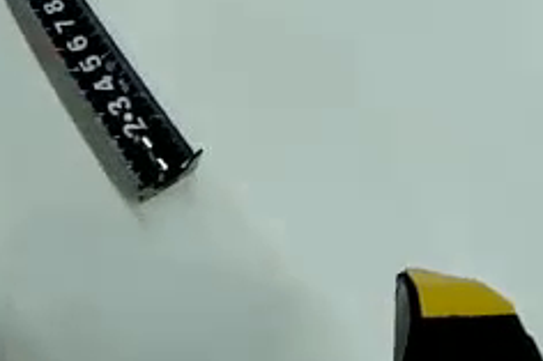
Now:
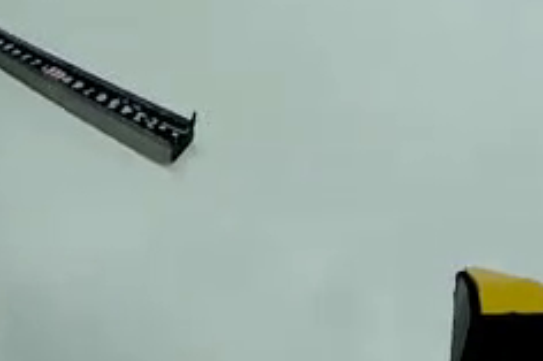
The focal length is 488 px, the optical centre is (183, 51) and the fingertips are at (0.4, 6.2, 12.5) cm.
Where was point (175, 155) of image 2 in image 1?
[148, 194]
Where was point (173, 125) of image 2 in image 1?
[163, 146]
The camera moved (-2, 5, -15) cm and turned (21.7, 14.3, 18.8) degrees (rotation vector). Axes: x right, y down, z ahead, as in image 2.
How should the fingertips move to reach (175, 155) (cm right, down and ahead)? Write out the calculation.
In image 1: (148, 194)
Lens distortion: small
Corrected for the turn = (148, 194) rotated by (-21.7, -14.3, -18.8) degrees = (98, 471)
Disparity in y = 471 - 155 = 316 px
Pixels from centre = 471 - 51 = 420 px
Depth = (focal length · move down - pixels from centre · move ahead) / disparity = (488 · 5 - 420 · (-15)) / 316 = (2440 - (-6300)) / 316 = 8740 / 316 = 27.7 cm
Right of the camera = (x - centre x) · depth / focal length = (175 - 183) · 27.7 / 488 = -0.5 cm
Down from the camera = (y - centre y) · depth / focal length = (155 - 51) · 27.7 / 488 = 5.9 cm
From the fingertips = (right, down, depth) - fingertips = (-0.5, 5.9, 27.7) - (0.4, 6.2, 12.5) = (-0.9, -0.3, 15.2) cm
Between the fingers? no
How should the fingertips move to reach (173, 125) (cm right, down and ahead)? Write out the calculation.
In image 1: (163, 146)
Lens distortion: small
Corrected for the turn = (163, 146) rotated by (-21.7, -14.3, -18.8) degrees = (98, 394)
Disparity in y = 394 - 125 = 269 px
Pixels from centre = 394 - 51 = 343 px
Depth = (focal length · move down - pixels from centre · move ahead) / disparity = (488 · 5 - 343 · (-15)) / 269 = (2440 - (-5145)) / 269 = 7585 / 269 = 28.2 cm
Right of the camera = (x - centre x) · depth / focal length = (173 - 183) · 28.2 / 488 = -0.6 cm
Down from the camera = (y - centre y) · depth / focal length = (125 - 51) · 28.2 / 488 = 4.3 cm
From the fingertips = (right, down, depth) - fingertips = (-0.6, 4.3, 28.2) - (0.4, 6.2, 12.5) = (-1.0, -1.9, 15.7) cm
Between the fingers? no
